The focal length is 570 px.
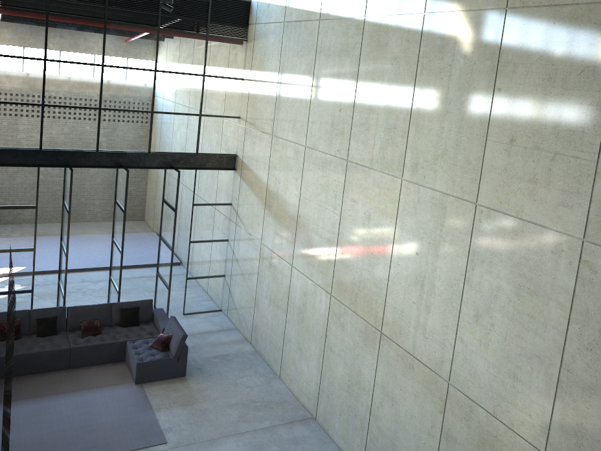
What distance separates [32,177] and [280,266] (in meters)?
5.25

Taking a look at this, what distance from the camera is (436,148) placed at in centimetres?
734

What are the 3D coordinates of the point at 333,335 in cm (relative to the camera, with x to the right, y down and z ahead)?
(54, 179, 974)

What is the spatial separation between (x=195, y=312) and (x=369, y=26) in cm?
821

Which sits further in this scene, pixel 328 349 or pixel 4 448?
pixel 328 349

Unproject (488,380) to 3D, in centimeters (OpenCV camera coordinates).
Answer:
(215, 175, 684)

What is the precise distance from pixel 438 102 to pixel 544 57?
1.62 m

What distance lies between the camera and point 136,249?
57.2 feet

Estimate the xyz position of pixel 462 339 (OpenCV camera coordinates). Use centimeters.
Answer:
(196, 136, 717)

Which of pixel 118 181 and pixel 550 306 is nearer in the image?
pixel 550 306

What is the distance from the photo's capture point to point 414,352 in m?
7.96

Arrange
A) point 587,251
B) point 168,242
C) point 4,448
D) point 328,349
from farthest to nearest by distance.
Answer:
point 168,242 > point 328,349 > point 4,448 > point 587,251

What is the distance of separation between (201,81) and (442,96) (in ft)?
21.8

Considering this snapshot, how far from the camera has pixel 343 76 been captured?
9.14 metres

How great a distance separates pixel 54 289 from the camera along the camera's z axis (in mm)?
14218

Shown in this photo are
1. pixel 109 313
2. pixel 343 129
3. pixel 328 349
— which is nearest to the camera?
pixel 343 129

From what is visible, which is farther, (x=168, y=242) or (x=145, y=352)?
(x=168, y=242)

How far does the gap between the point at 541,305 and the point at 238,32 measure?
896 centimetres

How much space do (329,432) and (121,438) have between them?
131 inches

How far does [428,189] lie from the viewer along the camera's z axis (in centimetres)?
753

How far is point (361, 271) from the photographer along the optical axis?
8.94 meters

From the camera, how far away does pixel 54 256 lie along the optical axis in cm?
1603

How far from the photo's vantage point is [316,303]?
1018 centimetres
